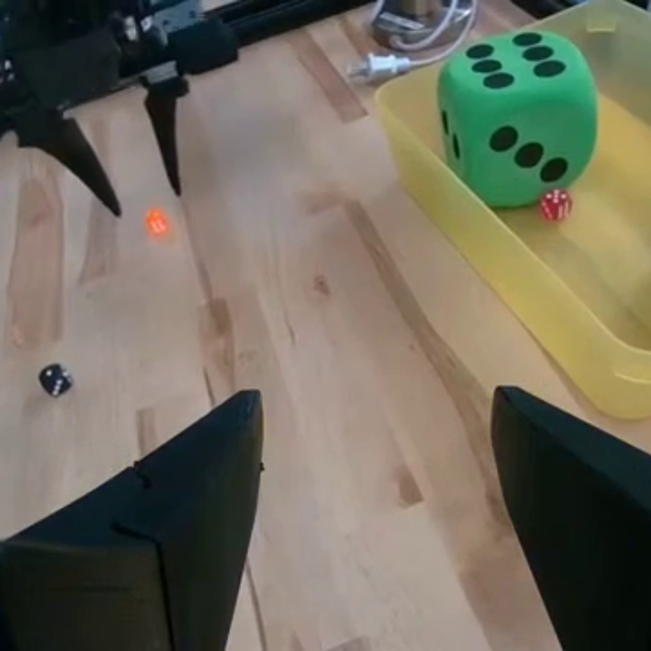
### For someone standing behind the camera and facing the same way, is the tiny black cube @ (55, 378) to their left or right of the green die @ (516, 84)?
left

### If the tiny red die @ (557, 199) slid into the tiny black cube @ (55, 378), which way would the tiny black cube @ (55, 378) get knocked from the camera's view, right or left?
left

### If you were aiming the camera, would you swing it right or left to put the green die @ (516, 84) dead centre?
right

